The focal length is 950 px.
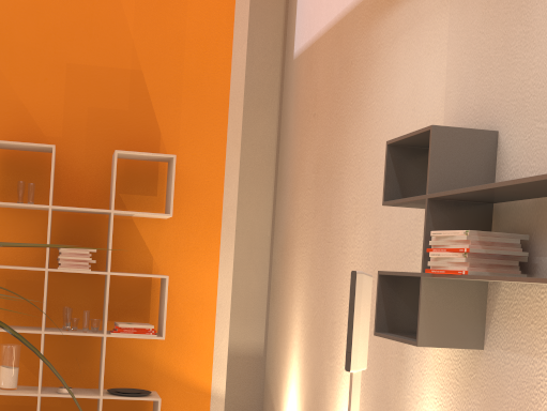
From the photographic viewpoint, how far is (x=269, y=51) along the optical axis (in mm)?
7273

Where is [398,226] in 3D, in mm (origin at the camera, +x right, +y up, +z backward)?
(575, -99, -4411)

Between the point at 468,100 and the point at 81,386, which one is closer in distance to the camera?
the point at 468,100

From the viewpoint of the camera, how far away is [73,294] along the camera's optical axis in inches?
251

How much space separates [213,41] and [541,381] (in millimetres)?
4227

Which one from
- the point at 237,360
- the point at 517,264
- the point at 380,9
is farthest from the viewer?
the point at 237,360

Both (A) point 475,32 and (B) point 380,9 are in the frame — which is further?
(B) point 380,9

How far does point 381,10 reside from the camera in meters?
4.94

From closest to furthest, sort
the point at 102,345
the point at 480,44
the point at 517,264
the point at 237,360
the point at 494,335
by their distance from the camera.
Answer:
1. the point at 517,264
2. the point at 494,335
3. the point at 480,44
4. the point at 102,345
5. the point at 237,360

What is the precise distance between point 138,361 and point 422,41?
3196 millimetres

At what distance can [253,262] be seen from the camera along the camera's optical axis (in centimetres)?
716

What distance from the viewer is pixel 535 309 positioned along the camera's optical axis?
3088 mm

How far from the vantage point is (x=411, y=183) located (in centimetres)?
390

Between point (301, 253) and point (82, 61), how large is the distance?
1.97m

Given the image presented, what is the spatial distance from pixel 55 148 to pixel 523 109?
3523 mm

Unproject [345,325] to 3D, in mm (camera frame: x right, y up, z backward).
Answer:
(385, -648, -5092)

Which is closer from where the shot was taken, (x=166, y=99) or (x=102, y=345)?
(x=102, y=345)

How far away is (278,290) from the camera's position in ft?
22.0

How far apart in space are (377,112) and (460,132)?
144 centimetres

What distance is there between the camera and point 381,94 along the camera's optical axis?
482 centimetres

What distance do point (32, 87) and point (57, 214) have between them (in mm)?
867

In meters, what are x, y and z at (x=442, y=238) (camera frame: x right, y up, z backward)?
(0.57, -0.11, -3.22)

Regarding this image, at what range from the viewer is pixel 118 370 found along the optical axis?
6.41 meters
